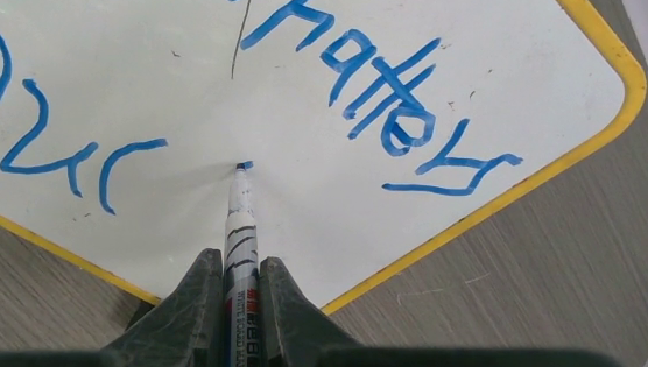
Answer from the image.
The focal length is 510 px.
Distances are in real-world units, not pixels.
The distance separating the point at <640, 359> and the point at <93, 25> is roughly 59.1cm.
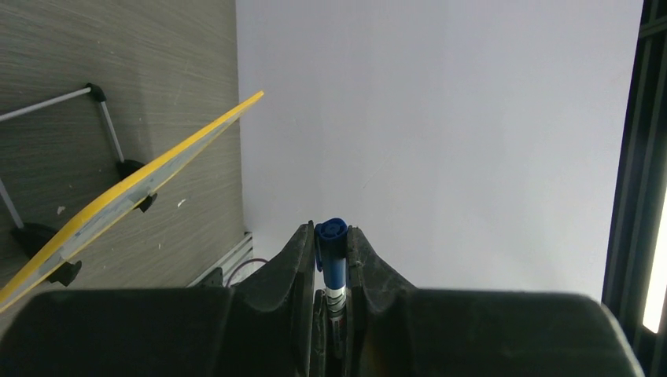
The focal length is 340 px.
The distance separating the point at <277, 148> and the point at <414, 141> is roughly 34.0cm.
